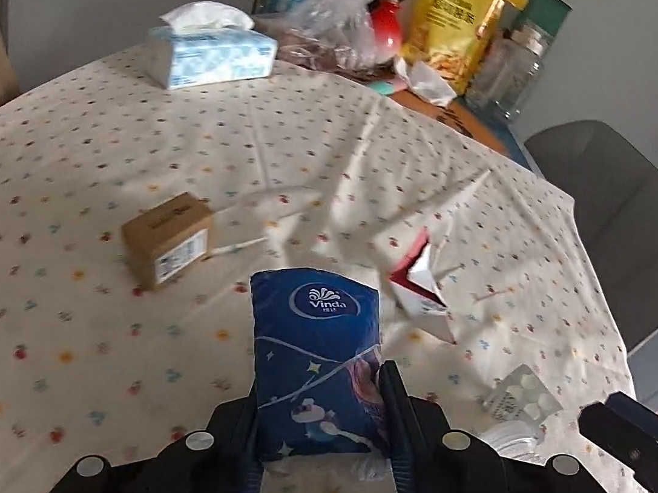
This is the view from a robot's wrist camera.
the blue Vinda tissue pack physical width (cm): 3.7
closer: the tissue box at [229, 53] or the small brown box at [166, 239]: small brown box
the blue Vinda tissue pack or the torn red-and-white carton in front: blue Vinda tissue pack
